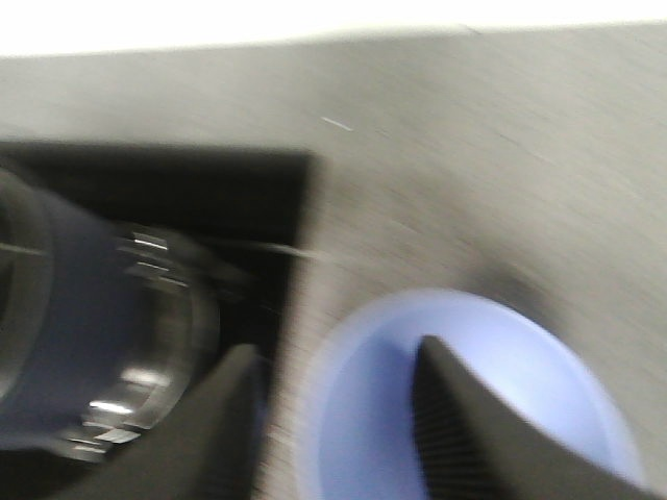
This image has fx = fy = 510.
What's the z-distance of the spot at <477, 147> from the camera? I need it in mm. 361 mm or so.
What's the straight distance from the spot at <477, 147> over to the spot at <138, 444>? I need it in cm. Looks like 32.8 cm.
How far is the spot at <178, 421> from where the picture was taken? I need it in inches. Close to 3.2 in.
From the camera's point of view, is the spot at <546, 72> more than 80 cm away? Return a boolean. False
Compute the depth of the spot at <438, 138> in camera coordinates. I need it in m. It's 0.374 m away.
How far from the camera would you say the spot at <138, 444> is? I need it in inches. 3.0 in, roughly.
